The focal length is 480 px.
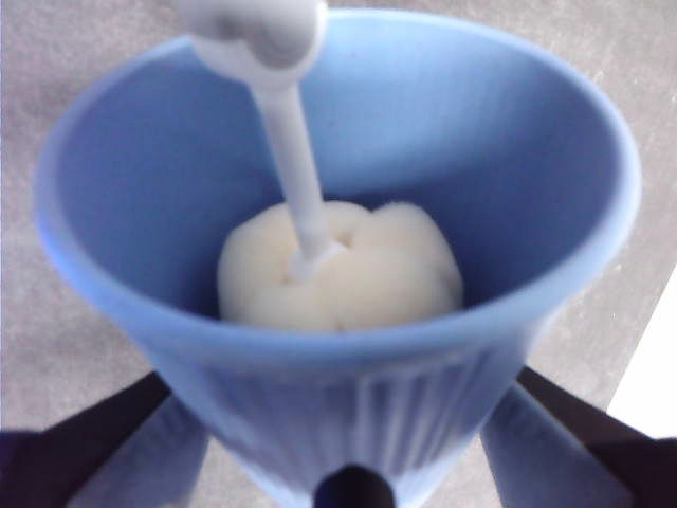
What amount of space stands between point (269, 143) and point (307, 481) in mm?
73

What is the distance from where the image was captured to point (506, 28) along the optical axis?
0.235m

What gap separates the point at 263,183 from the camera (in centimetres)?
11.8

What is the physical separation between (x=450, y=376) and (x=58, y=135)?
6.6cm

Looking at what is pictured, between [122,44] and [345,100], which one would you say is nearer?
[345,100]

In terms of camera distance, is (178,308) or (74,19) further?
(74,19)

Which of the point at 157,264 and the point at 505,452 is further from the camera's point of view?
the point at 157,264

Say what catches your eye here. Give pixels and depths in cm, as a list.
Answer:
- cup (508, 139): 9.6 cm

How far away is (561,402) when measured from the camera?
3.36 inches

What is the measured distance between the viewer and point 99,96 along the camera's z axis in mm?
79

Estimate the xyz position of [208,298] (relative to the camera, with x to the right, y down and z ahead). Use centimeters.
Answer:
(-3.2, 1.1, 11.2)

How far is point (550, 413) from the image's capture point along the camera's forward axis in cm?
8.2

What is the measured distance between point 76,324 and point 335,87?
123 millimetres

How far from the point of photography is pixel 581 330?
49.8 centimetres

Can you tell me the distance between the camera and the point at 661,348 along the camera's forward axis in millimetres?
619

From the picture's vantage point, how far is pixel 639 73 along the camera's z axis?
1.114ft

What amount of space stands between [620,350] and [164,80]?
68.3cm

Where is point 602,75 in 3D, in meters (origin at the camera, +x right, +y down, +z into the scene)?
(0.165, -0.115, 0.310)
